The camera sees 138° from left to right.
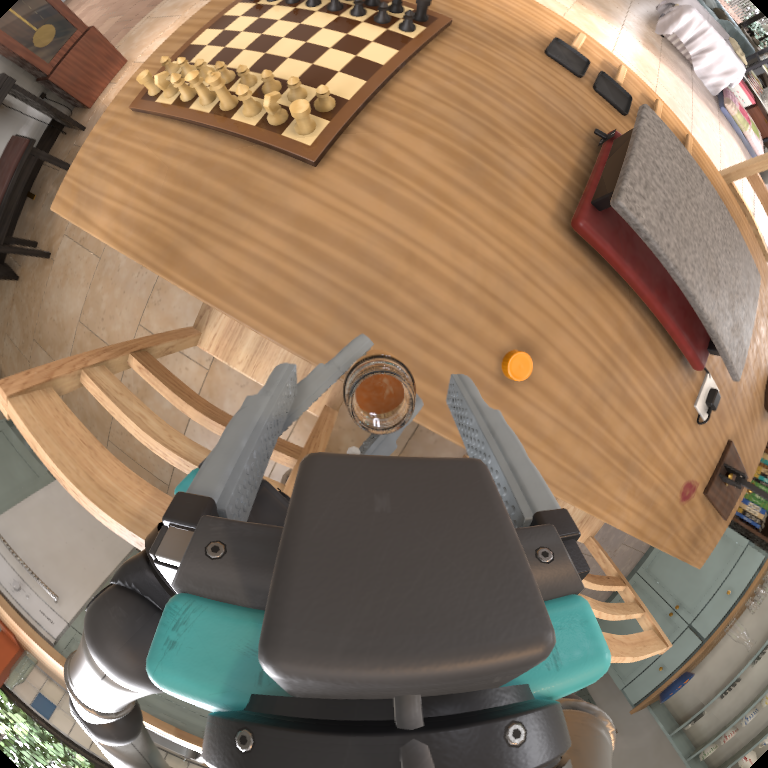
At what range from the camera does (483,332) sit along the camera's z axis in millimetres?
384

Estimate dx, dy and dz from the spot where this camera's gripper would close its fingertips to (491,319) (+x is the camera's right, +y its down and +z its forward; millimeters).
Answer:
(141, -81, 213)

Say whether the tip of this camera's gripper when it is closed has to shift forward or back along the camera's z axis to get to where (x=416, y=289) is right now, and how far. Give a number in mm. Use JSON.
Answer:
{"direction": "forward", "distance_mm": 201}

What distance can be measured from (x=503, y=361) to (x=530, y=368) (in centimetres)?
3.7

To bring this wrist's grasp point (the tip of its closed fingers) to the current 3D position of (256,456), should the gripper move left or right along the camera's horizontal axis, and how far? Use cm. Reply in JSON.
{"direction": "left", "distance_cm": 3.7}

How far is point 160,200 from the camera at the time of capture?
0.321 m

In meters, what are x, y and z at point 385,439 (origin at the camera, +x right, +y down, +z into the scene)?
(0.001, 0.034, 0.196)

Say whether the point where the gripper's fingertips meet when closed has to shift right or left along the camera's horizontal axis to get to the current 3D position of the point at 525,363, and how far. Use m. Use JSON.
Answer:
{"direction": "right", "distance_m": 0.184}

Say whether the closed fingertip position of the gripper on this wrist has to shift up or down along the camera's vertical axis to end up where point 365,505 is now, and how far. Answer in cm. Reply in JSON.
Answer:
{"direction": "down", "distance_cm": 1.7}

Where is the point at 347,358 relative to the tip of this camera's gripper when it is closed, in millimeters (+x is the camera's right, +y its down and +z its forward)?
(-17, -15, 28)

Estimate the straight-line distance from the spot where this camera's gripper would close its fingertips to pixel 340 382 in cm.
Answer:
53.0

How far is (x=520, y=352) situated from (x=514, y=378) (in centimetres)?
3.4

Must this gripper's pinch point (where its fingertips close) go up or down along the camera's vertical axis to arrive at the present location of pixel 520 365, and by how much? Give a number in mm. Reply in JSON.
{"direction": "up", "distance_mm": 23}

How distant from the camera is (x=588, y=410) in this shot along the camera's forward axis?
41.4 cm

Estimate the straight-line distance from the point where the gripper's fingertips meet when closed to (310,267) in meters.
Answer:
0.248

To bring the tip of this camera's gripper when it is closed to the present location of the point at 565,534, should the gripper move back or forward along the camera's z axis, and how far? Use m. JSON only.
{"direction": "back", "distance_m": 0.099}

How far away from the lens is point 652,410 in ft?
1.398

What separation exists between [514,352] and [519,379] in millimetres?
35

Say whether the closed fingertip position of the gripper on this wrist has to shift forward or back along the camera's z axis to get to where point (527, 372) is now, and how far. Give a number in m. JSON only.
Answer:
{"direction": "forward", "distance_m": 0.210}

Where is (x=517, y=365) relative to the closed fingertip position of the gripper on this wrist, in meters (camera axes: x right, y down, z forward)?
(0.173, -0.022, 0.207)
